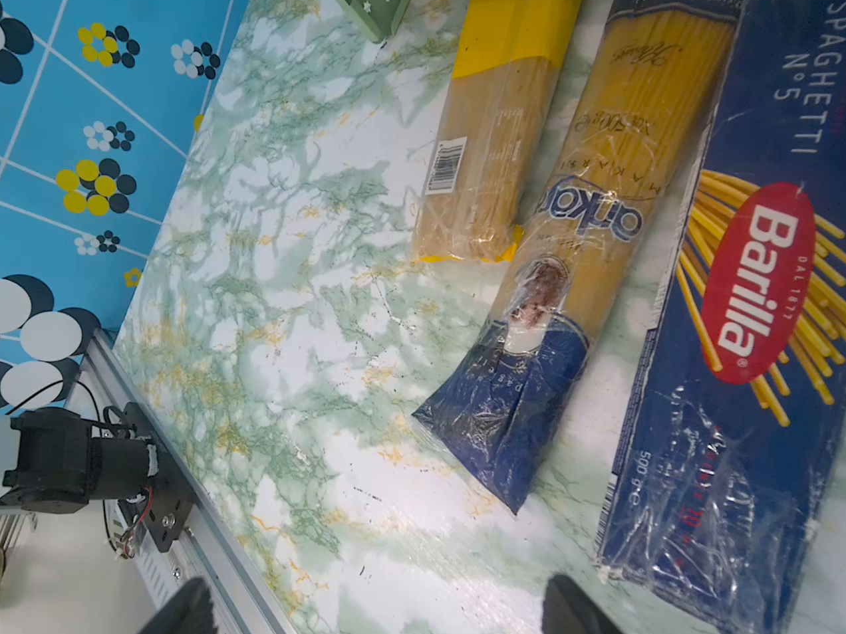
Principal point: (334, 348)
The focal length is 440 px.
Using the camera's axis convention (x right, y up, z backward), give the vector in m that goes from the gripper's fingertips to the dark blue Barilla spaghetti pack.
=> (0.199, 0.168, -0.094)
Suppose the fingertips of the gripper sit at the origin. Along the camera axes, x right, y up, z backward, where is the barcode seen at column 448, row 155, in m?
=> (0.051, 0.173, -0.214)
